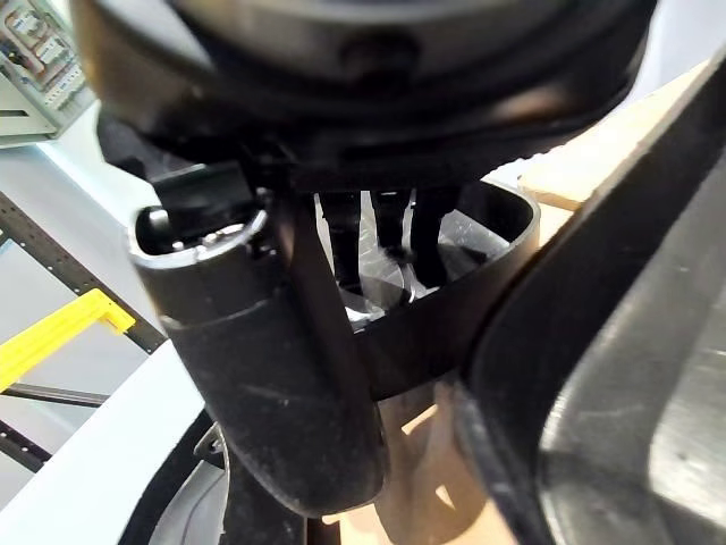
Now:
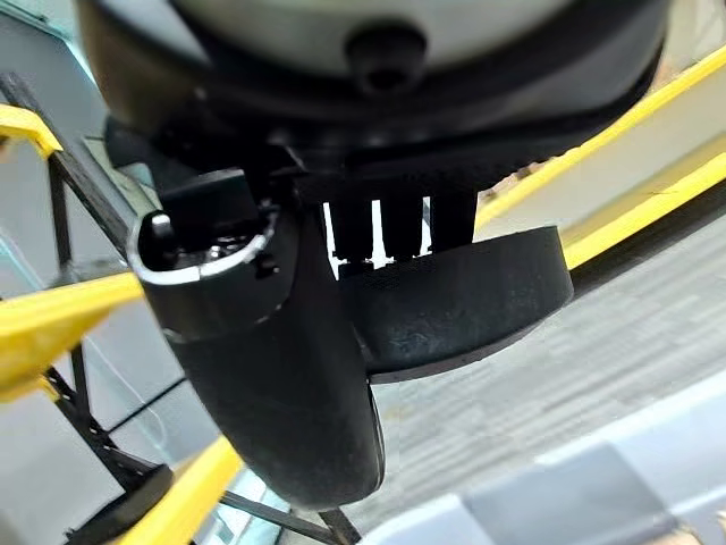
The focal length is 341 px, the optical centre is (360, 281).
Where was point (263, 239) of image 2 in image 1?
moved
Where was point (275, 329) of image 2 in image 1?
on the gripper
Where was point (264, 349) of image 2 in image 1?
on the gripper
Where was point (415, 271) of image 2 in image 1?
moved
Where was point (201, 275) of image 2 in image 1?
moved
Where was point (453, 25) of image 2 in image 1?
moved
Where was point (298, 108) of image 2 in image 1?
on the gripper
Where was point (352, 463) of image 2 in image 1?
on the gripper
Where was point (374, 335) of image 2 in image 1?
moved
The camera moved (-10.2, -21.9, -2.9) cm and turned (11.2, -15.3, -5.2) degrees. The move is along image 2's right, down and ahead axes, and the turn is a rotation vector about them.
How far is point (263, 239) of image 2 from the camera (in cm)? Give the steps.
In image 1: it moved, so can't triangulate
Estimated depth ~ 5.8 cm
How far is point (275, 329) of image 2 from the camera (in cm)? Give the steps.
In image 1: it moves with the camera, so can't triangulate
Estimated depth ~ 6.2 cm
